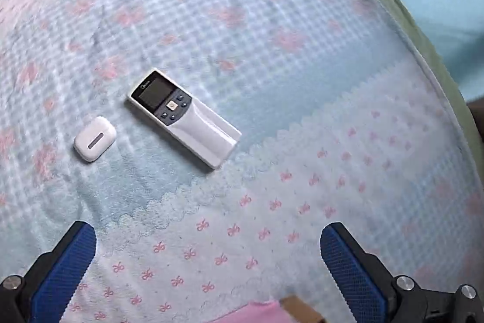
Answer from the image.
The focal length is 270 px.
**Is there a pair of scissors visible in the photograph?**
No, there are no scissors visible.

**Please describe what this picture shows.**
The picture shows a white handheld device with a dark screen and buttons beside a small rounded white case on a patterned fabric, with two dark gripper fingers at the lower edge.

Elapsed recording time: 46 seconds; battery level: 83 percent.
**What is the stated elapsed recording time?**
46 seconds

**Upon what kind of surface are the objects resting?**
The objects are resting on a patterned fabric with checks, flowers and small pink bows.

**From where this photo was taken, how far away is the object at (249, 322) in centimeters? Roughly is fine.**
It's about 24 centimetres away.

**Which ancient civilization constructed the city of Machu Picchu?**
Machu Picchu was constructed by the Inca civilization.

**the remote at (185, 118), width
Measure in centimeters. Roughly is fine.**
Close to 5 centimetres.

